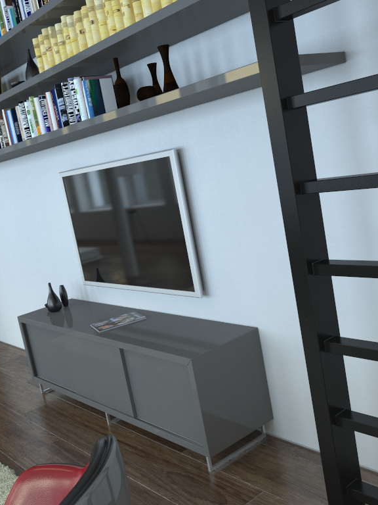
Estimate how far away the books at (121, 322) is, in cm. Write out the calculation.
Opposite edges: (93, 328), (142, 314)
Actual span ~ 30.7 cm
Span in the image = sqrt((142 - 93)**2 + (328 - 314)**2) = 51 px
Focal length ~ 580 px
Distance from the camera = focal length * actual span / span in the image = 580 * 30.7 / 51 = 349.1 cm
